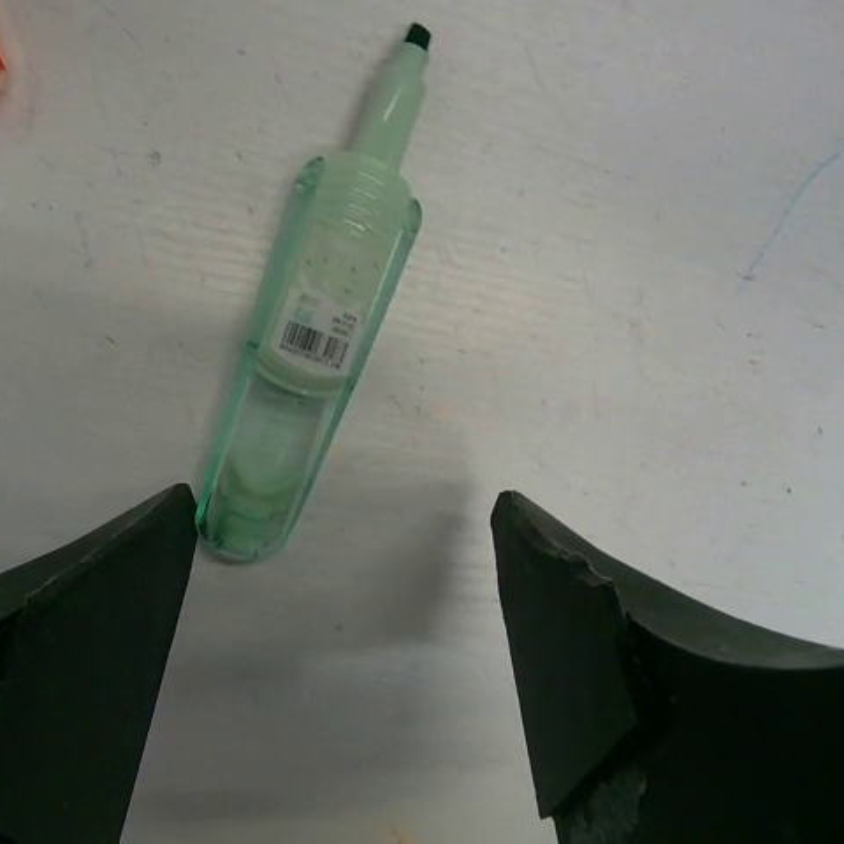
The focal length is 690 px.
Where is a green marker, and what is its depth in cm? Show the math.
Position in the image: (350, 220)
Endpoints: (266, 272), (384, 312)
Apparent span = √((384 - 266)² + (312 - 272)²) = 125 px
True span ≈ 2.7 cm
Depth = focal length × true span / apparent span = 690 × 2.7 / 125 = 14.9 cm
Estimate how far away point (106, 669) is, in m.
0.101
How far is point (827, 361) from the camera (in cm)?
17.8
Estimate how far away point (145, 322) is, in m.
0.144
